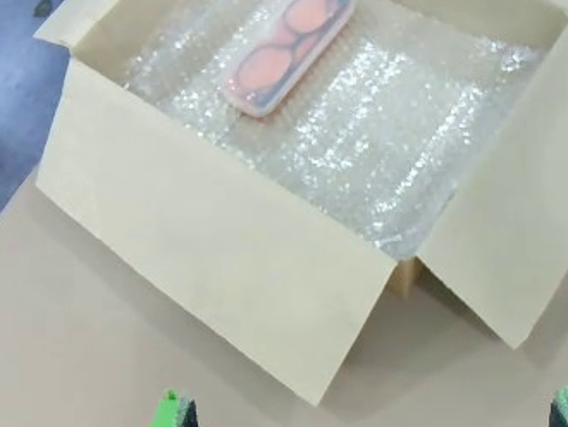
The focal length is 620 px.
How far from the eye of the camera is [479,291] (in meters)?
0.412

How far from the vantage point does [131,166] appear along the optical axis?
499 millimetres

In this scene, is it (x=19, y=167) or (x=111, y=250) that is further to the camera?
(x=19, y=167)

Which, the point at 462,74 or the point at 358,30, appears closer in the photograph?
the point at 462,74

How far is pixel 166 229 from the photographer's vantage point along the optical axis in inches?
19.19

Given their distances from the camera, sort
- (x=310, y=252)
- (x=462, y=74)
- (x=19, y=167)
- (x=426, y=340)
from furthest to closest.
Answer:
(x=19, y=167) > (x=462, y=74) > (x=426, y=340) > (x=310, y=252)

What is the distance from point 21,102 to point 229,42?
1.495m

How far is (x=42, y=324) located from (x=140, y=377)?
116 millimetres

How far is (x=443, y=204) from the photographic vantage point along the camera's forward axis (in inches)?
19.25

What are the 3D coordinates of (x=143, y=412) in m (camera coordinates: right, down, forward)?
(-0.121, 0.166, 0.502)

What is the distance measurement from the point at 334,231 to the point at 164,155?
6.04 inches

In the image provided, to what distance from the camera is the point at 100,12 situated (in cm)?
54.7

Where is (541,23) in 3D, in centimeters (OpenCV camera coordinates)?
(21.7, -16.6, 48.7)

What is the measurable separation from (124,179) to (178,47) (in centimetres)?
17.7

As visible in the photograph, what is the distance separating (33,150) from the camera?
178.5 cm

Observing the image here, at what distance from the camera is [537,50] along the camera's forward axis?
51.4 centimetres

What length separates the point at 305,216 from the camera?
0.429 m

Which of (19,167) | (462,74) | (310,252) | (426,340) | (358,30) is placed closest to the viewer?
(310,252)

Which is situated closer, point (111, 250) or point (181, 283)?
point (181, 283)

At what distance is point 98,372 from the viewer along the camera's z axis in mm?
522

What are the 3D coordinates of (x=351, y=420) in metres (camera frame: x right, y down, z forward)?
(0.051, 0.162, 0.468)

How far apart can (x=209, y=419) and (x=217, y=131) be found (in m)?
0.256

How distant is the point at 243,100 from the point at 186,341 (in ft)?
0.726
